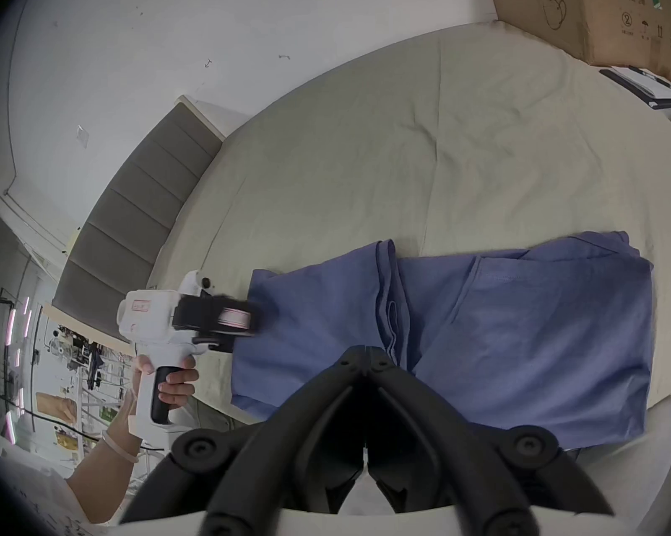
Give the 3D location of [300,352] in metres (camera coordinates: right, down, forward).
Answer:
(-0.038, 0.089, 0.242)

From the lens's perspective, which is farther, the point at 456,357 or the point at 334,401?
the point at 456,357

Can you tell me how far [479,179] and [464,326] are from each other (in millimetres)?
171

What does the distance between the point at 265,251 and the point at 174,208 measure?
2.681ft

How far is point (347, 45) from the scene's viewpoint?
0.69m

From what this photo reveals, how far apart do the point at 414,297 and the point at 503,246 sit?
99mm

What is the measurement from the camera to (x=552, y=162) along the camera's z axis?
18.0 cm

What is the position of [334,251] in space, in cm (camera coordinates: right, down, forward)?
(-0.1, -2.1, 29.7)

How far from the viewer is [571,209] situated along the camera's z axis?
0.507ft

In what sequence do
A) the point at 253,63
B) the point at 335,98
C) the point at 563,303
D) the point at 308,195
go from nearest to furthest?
the point at 563,303 → the point at 308,195 → the point at 335,98 → the point at 253,63

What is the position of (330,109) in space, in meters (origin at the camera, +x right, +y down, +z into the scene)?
(-0.022, -0.405, 0.524)

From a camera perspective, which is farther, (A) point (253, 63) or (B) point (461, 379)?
(A) point (253, 63)

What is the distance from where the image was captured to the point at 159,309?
8.99 inches

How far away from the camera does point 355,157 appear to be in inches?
14.24

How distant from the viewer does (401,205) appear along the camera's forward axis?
0.888 feet

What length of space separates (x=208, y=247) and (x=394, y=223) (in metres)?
0.45

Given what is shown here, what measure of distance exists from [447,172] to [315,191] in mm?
208

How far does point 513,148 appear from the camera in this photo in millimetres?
215

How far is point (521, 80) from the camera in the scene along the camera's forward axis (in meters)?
0.24

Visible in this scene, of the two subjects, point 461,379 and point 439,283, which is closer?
point 461,379

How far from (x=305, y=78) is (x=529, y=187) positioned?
106.7 cm

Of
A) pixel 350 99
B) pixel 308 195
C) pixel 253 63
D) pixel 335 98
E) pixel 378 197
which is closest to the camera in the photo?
pixel 378 197

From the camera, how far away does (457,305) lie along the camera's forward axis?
0.18 meters
